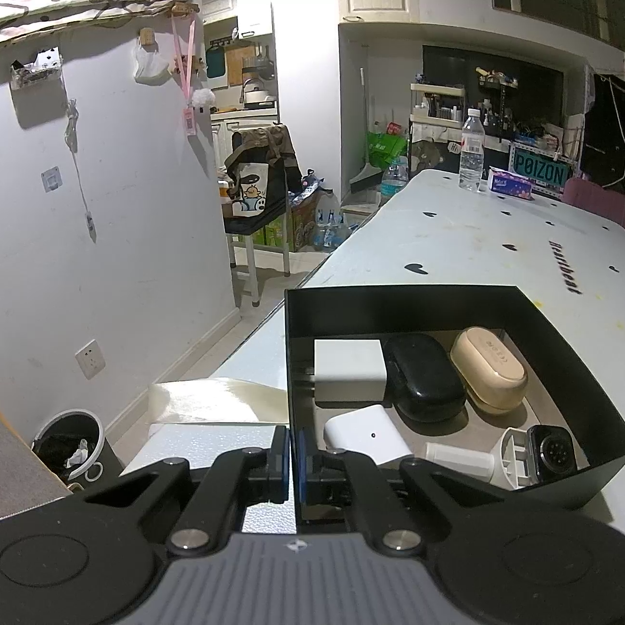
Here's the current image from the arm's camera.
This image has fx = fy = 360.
- If the photo were rotated 180 degrees, which side of the white block at (351, 372) would the purple tissue pack at (506, 183) be on, right or left?
= left
- When adding a border on one side to centre the black box at (434, 309), which side is left without a border, left or right?
= left
- Facing the same way as the lens, would the black case at (426, 391) be off to your right or left?
= right
- If objects are stored in an array ordered by image column, with index 0 at the left, which gets the last index: the white block at (351, 372) or the purple tissue pack at (506, 183)?
= the purple tissue pack
